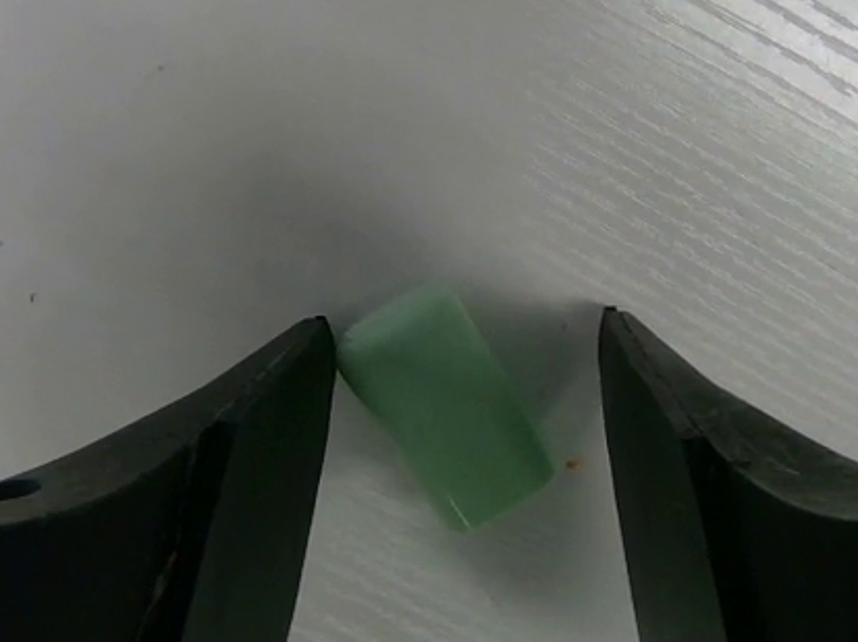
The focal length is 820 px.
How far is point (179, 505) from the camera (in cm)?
7.9
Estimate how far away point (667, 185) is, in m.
0.149
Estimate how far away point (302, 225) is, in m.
0.150
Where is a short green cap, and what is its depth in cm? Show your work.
Location: (418, 362)
Endpoints: (382, 309), (511, 508)
Apparent size = sqrt((511 - 382)^2 + (508 - 309)^2) = 237 px
Real size ≈ 4.3 cm
Distance from the camera = focal length * real size / apparent size = 820 * 4.3 / 237 = 14.9 cm
